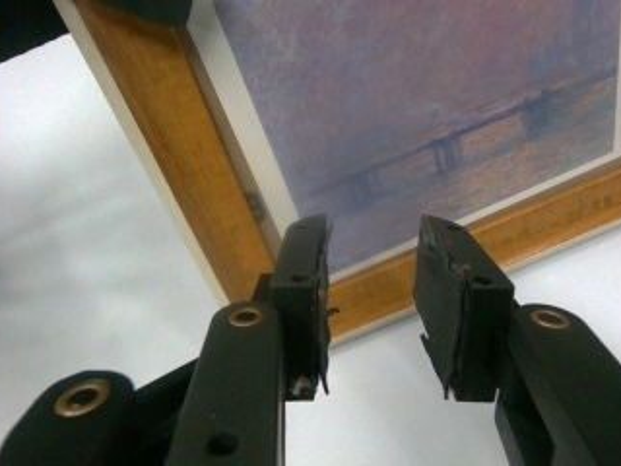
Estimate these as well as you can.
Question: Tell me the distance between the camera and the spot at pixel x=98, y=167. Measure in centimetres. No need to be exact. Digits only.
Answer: 32

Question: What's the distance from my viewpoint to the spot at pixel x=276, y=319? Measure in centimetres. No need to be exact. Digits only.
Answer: 7

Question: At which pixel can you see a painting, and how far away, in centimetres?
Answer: x=425, y=107, 17 centimeters

